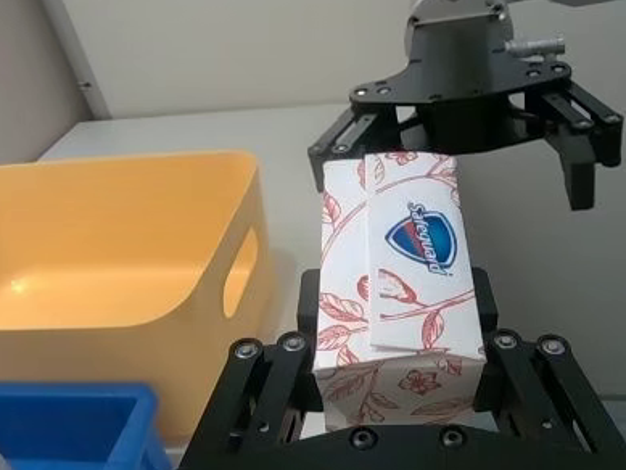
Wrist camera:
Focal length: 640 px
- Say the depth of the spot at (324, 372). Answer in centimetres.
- roughly 14.6 cm
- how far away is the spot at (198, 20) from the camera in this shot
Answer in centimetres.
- roughly 81.9 cm
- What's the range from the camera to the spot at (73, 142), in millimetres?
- roughly 885 mm
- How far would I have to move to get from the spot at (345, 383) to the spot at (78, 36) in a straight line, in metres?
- roughly 0.839 m
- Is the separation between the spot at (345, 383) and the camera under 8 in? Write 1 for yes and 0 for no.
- 1
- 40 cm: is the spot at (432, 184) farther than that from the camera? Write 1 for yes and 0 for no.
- 0
